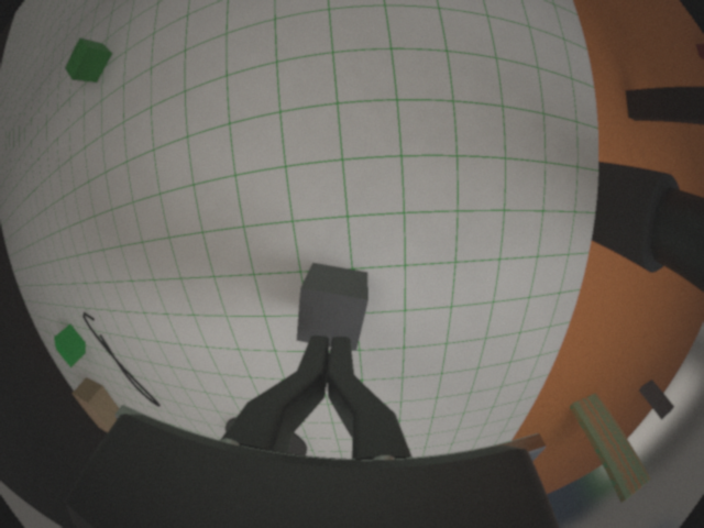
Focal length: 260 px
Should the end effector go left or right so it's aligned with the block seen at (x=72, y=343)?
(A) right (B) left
B
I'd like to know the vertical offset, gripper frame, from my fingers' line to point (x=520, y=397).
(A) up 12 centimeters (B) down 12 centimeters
B
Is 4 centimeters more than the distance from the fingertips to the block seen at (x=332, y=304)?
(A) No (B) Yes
B
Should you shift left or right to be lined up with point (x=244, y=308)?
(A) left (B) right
A
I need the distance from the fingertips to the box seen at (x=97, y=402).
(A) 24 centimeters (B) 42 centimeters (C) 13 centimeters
B
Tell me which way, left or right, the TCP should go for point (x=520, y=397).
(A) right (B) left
A
